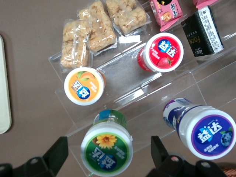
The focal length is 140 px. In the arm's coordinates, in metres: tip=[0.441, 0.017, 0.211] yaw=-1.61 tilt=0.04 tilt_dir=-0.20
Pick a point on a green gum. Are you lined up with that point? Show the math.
Green gum: at (107, 147)
Going straight down, the gripper lands at: (110, 137)
Gap right in the image ~ -0.003 m
Gap up in the image ~ -0.004 m
Image right, in the arm's axes = (cos(yaw), sin(yaw)) = (cos(-1.61), sin(-1.61)) = (-0.039, -0.999)
Image up, in the arm's axes = (-sin(yaw), cos(yaw)) = (0.999, -0.039)
Move = gap right * image right + gap up * image up = -0.003 * (-0.039, -0.999) + (-0.004) * (0.999, -0.039) = (-0.004, 0.003) m
Target = tip + move = (0.441, 0.017) + (-0.004, 0.003) = (0.437, 0.020) m
Length of the move = sqrt((-0.004)**2 + 0.003**2) = 0.005 m
Lined up (within 0.02 m)? 0.005 < 0.02, so yes
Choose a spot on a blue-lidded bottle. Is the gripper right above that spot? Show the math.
Blue-lidded bottle: at (204, 127)
Going straight down, the gripper lands at: (110, 137)
Gap right in the image ~ 0.097 m
Gap up in the image ~ 0.014 m
Image right, in the arm's axes = (cos(yaw), sin(yaw)) = (cos(-1.61), sin(-1.61)) = (-0.039, -0.999)
Image up, in the arm's axes = (-sin(yaw), cos(yaw)) = (0.999, -0.039)
Move = gap right * image right + gap up * image up = 0.097 * (-0.039, -0.999) + 0.014 * (0.999, -0.039) = (0.010, -0.097) m
Target = tip + move = (0.441, 0.017) + (0.010, -0.097) = (0.451, -0.080) m
Length of the move = sqrt(0.010**2 + (-0.097)**2) = 0.098 m
Lined up (within 0.02 m)? 0.098 >= 0.02, so no
